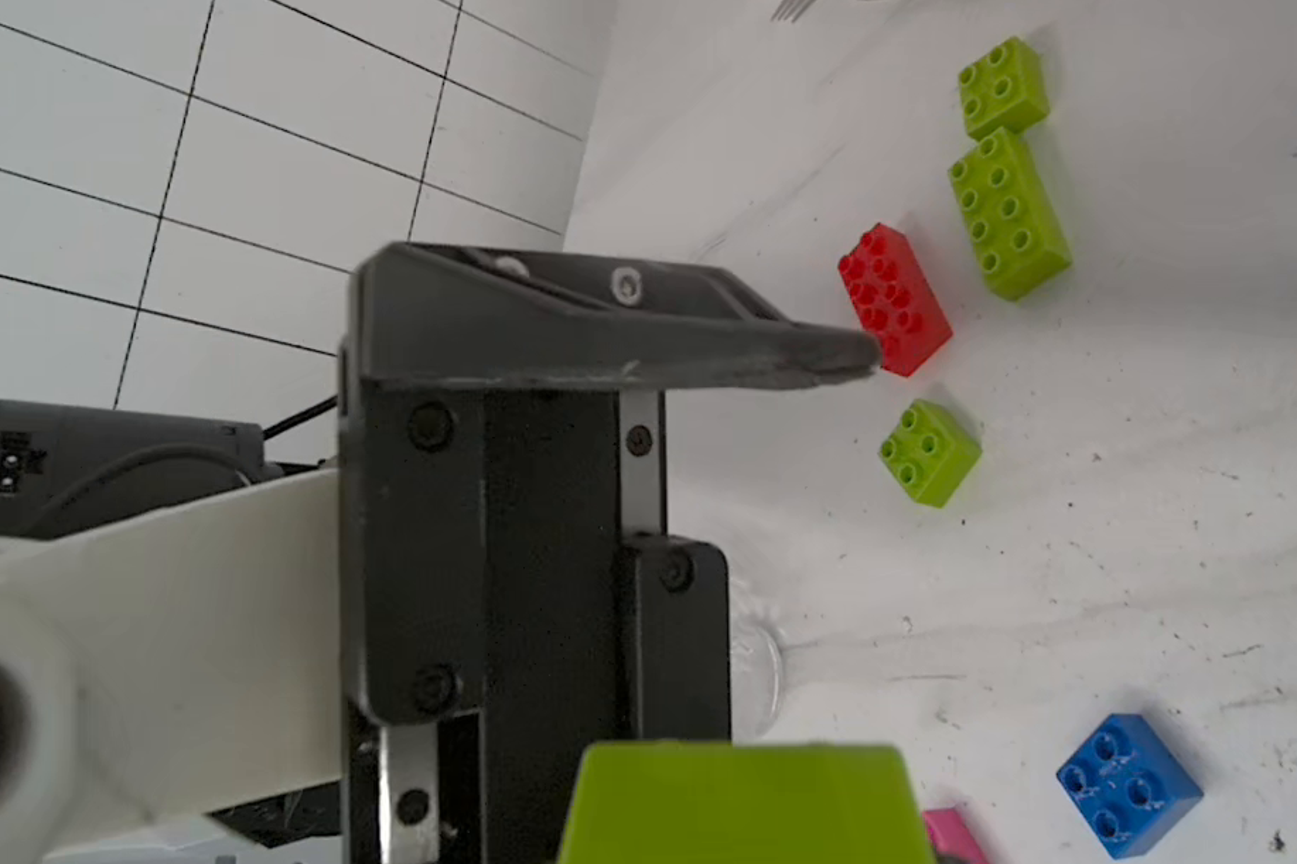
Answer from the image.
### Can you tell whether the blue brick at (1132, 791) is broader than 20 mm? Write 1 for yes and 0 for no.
1

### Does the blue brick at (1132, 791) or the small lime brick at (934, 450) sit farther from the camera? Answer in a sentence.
The small lime brick is the farther one.

